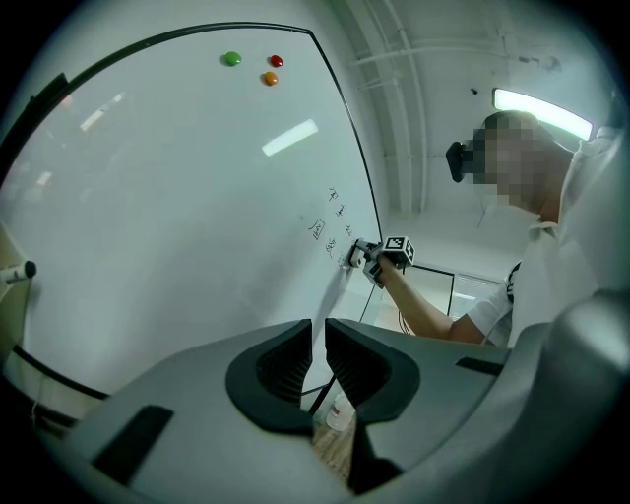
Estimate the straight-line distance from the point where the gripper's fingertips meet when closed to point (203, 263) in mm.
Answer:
183

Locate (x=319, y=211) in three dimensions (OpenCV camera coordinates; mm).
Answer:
(5, -96, 361)

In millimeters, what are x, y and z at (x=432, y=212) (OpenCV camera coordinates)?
(2066, -674, 2232)

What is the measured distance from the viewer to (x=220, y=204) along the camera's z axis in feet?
0.603

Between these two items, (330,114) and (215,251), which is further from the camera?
(330,114)

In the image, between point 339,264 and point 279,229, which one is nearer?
point 279,229

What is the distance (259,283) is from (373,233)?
0.626 meters

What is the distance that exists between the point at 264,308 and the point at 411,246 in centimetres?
44.1

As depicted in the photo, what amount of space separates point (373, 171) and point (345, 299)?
1.692 m

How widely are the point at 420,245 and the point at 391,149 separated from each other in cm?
154.1

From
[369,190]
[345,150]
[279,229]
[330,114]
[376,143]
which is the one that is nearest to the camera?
[279,229]

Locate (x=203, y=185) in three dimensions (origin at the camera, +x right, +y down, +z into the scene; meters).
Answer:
(-0.151, -0.085, 0.160)

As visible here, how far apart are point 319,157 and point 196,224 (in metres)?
0.299

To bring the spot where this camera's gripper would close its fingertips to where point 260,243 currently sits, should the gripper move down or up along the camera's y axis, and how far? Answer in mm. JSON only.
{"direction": "up", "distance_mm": 64}

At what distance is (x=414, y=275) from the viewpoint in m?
2.723

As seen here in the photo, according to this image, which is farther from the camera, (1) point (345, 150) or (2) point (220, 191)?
(1) point (345, 150)

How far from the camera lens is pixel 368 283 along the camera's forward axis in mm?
809

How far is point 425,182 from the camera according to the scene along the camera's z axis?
185.1 cm

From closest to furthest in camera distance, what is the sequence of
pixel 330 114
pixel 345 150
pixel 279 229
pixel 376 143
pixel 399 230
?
1. pixel 279 229
2. pixel 330 114
3. pixel 345 150
4. pixel 376 143
5. pixel 399 230

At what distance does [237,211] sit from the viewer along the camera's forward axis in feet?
0.678

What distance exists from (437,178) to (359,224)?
2283mm

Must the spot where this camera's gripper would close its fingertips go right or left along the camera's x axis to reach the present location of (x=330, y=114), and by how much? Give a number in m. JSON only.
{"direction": "right", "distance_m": 0.027}

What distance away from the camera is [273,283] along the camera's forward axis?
0.282m

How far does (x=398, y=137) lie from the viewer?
1451 millimetres

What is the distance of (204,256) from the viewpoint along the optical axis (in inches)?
6.99

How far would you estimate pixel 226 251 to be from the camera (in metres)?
0.203

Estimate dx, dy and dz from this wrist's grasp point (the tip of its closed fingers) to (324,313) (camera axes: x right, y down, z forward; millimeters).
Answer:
(15, 156, 353)
